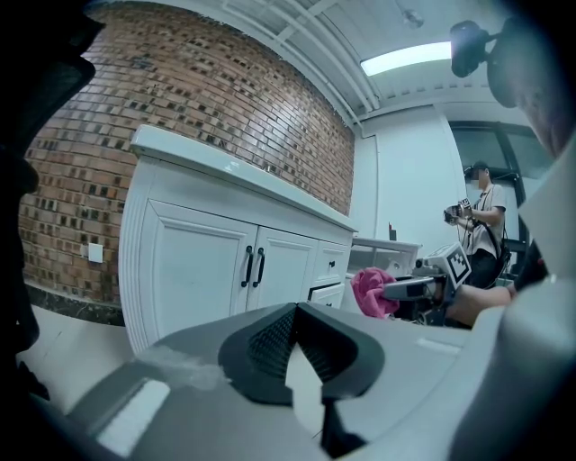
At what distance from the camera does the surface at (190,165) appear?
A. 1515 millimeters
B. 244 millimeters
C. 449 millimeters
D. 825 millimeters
B
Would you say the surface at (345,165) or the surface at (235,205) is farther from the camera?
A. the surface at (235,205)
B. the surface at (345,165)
B
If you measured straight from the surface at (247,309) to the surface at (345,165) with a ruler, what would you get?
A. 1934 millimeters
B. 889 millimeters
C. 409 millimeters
A
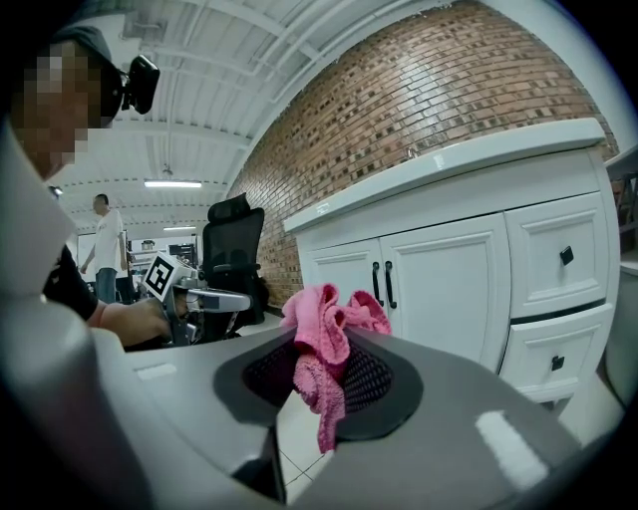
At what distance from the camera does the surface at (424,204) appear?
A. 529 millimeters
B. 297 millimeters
B
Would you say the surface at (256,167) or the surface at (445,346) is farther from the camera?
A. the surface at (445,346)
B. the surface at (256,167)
B
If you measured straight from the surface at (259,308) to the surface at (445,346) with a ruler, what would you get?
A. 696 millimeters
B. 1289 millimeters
A
